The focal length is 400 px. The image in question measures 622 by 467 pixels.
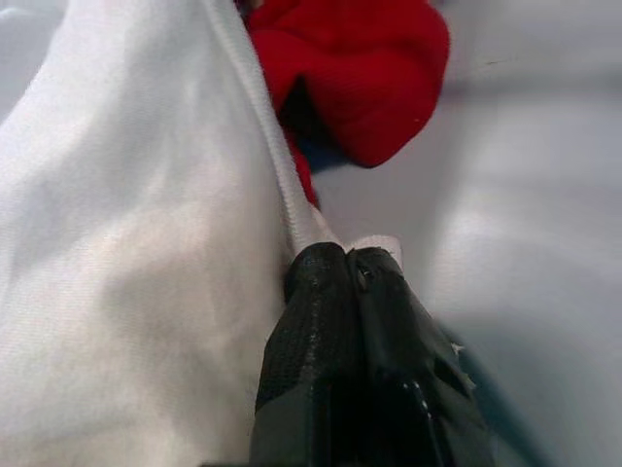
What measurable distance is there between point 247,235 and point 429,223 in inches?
2.60

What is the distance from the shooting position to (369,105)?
5.01 inches

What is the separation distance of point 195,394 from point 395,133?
10.7 cm

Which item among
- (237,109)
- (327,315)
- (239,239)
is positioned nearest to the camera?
(327,315)

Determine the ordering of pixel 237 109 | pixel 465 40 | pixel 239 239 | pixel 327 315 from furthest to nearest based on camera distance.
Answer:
1. pixel 465 40
2. pixel 237 109
3. pixel 239 239
4. pixel 327 315

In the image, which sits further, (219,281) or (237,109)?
(237,109)

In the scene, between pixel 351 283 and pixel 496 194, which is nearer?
pixel 351 283

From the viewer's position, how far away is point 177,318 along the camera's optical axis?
0.08 meters

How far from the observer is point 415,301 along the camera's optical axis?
7.5cm

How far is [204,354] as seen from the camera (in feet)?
0.24

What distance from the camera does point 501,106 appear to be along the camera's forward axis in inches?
5.12

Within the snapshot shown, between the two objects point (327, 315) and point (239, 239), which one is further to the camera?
point (239, 239)

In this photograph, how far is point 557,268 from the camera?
102mm

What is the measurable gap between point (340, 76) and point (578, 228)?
79 mm

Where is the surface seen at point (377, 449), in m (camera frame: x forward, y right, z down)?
(0.060, 0.010, 0.033)

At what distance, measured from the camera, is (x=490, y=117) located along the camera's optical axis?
131mm

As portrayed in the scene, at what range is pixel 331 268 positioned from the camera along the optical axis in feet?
0.26

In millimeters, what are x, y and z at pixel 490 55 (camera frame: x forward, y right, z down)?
(140, 65, -64)

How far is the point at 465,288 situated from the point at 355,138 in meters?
0.06

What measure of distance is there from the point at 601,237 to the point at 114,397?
11.6 centimetres

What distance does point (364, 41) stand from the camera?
12.8 centimetres

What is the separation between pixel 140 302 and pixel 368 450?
5.0cm

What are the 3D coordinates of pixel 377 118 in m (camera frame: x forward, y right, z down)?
(0.131, 0.022, -0.039)
